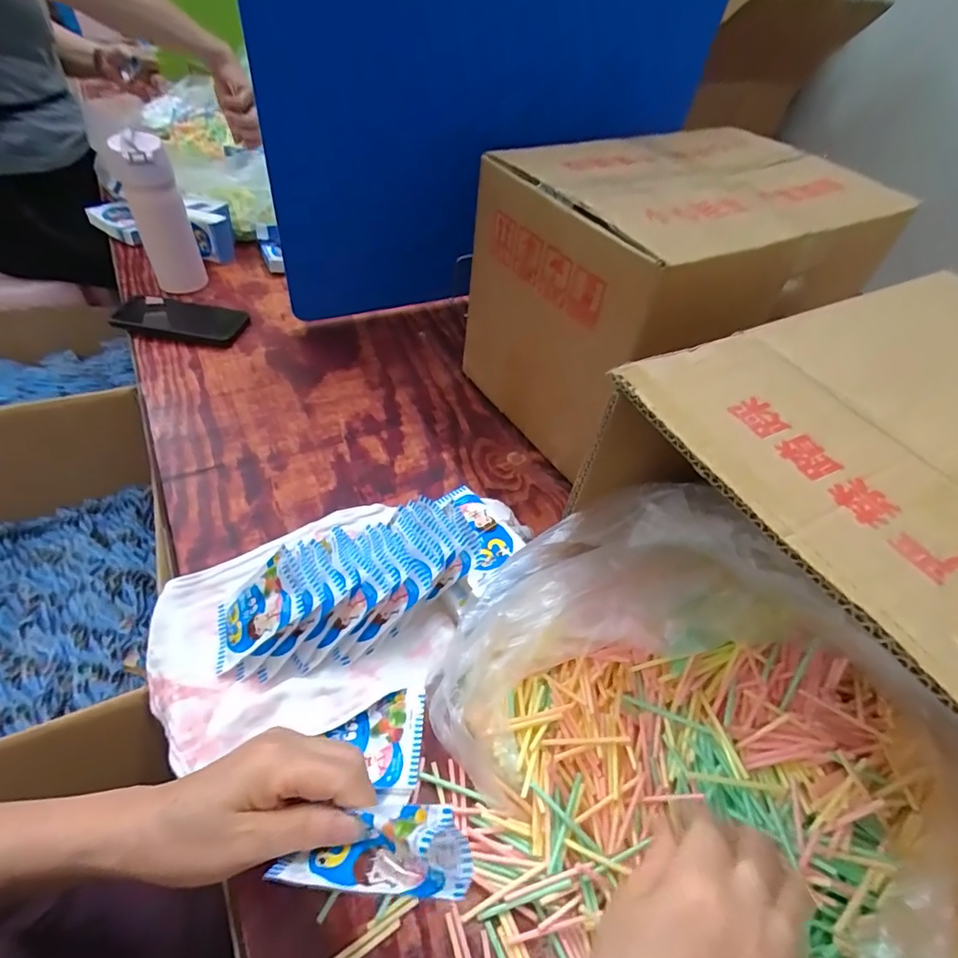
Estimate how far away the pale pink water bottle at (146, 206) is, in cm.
71.9
